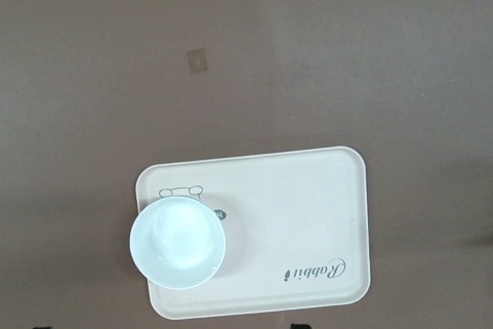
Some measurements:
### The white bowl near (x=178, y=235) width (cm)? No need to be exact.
12 centimetres

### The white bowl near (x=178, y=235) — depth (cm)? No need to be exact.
53 centimetres

